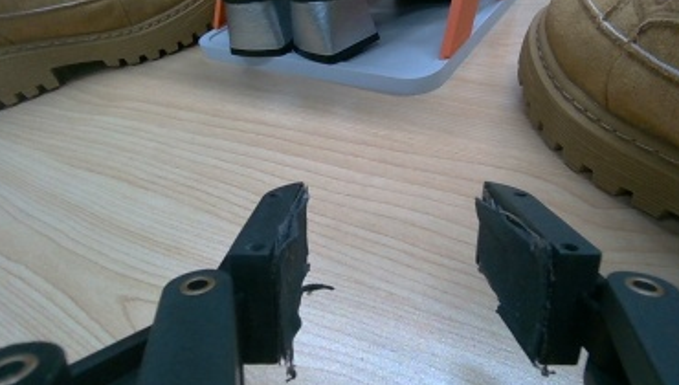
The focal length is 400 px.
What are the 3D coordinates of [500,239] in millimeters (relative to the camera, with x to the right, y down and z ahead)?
(36, 10, 87)

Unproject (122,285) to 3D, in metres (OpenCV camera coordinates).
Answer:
(-0.101, 0.043, 0.190)

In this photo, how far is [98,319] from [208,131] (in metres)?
0.139

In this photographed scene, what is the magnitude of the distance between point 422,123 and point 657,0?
0.397 feet

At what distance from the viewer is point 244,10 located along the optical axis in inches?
11.49

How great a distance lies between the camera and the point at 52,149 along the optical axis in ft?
0.982

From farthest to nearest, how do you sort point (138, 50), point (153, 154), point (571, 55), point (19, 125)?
point (138, 50), point (19, 125), point (153, 154), point (571, 55)

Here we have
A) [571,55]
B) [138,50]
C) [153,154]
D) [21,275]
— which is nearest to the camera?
[571,55]

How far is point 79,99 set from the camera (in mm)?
355

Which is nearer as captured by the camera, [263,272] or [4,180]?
[263,272]

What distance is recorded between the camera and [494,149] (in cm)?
20.7

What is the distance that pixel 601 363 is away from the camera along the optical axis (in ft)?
0.213

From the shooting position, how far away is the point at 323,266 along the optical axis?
17.4 centimetres

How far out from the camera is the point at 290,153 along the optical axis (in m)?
0.239

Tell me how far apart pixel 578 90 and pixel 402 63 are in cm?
12.6

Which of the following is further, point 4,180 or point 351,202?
point 4,180

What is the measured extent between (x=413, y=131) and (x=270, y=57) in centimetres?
14.8

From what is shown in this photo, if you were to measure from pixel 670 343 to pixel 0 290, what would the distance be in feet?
0.856

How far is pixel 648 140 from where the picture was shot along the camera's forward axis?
145 mm

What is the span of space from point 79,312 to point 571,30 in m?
0.252

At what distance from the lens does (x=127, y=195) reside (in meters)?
0.241

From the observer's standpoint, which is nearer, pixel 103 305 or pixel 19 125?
pixel 103 305

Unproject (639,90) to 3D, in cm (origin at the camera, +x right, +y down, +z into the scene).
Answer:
(10.9, -3.7, 13.8)
